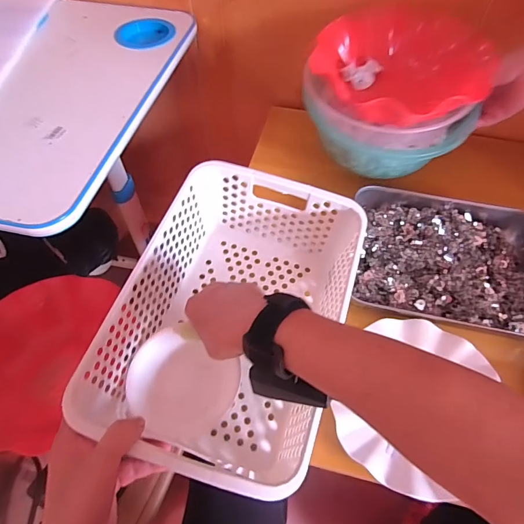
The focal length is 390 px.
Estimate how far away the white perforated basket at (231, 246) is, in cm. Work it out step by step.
Edges: (272, 175), (172, 471)
True span ≈ 34.2 cm
Span in pixels = √((272 - 172)² + (471 - 175)²) = 312 px
Depth = focal length · true span / span in pixels = 390 · 34.2 / 312 = 42.8 cm
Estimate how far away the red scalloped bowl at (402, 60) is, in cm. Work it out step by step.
Edges: (311, 50), (492, 88)
True span ≈ 25.3 cm
Span in pixels = √((492 - 311)² + (88 - 50)²) = 185 px
Depth = focal length · true span / span in pixels = 390 · 25.3 / 185 = 53.3 cm
